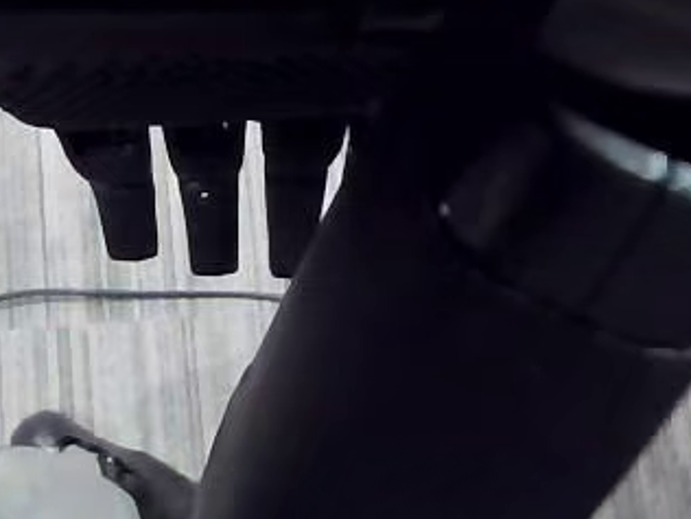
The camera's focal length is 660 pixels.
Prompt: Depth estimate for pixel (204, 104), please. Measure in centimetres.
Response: Maybe 7.4 cm.

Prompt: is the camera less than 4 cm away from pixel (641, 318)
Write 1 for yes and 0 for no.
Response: 0

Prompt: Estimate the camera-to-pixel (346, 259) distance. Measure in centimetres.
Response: I'd say 6.6 cm.

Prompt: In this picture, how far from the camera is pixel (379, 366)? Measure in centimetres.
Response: It's 6.7 cm away.

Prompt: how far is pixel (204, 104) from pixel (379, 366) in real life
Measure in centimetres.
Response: I get 3.5 cm.

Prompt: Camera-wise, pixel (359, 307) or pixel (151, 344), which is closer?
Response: Pretty sure it's pixel (359, 307).

